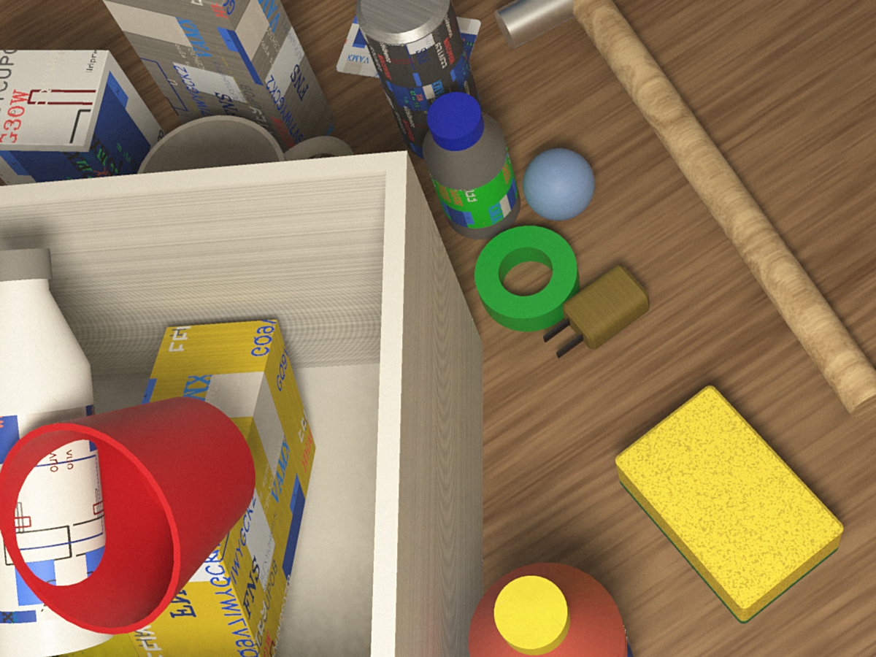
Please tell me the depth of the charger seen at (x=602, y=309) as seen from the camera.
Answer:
~796 millimetres.
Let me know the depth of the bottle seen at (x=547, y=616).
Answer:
~573 millimetres.
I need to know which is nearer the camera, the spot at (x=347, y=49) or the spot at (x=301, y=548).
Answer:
The spot at (x=301, y=548).
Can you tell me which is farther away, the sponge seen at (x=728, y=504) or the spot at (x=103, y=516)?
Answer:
The sponge seen at (x=728, y=504).
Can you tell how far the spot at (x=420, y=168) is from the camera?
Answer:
~883 millimetres.
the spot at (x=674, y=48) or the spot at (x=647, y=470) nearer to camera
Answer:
The spot at (x=647, y=470).
